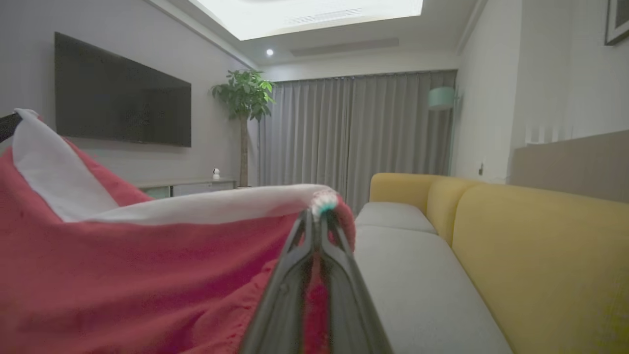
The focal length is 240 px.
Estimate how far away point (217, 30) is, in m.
2.94
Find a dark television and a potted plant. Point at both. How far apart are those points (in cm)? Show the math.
Dark television: at (123, 103), depth: about 201.6 cm
Potted plant: at (243, 98), depth: about 321.7 cm
Offset across the image: about 86.5 cm
Depth offset = 321.7 - 201.6 = 120.1 cm
Straight-line distance = sqrt(offset across the image^2 + depth offset^2) = sqrt(86.5^2 + 120.1^2) = 148.0 cm
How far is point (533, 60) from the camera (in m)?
1.38
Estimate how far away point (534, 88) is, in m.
1.39
